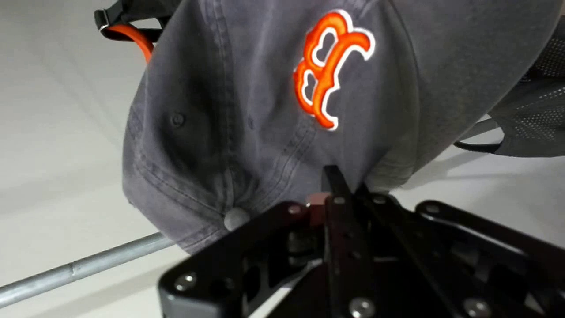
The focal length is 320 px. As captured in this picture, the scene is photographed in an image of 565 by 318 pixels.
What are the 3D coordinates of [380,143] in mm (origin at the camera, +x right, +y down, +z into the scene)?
(42, -7, 143)

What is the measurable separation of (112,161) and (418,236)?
2.652 feet

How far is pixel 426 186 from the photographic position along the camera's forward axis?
2.682 feet

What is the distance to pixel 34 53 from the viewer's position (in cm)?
99.6

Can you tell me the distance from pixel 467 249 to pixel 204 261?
9.0 centimetres

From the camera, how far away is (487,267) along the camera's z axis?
10.6 cm

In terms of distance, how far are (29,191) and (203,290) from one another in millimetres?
808

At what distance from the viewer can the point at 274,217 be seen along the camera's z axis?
4.52 inches

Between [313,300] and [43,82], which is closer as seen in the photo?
[313,300]

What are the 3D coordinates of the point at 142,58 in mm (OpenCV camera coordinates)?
(-455, -323, 1037)

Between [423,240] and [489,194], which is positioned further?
[489,194]

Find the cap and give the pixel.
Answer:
[265,101]

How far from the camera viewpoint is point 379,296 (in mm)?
73

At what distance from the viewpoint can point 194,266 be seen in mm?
91

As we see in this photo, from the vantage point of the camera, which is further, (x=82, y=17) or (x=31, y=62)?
(x=82, y=17)

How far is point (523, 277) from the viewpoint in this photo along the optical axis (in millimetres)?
97

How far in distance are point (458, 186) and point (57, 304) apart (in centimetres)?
90.0

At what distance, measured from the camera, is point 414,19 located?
0.129 m
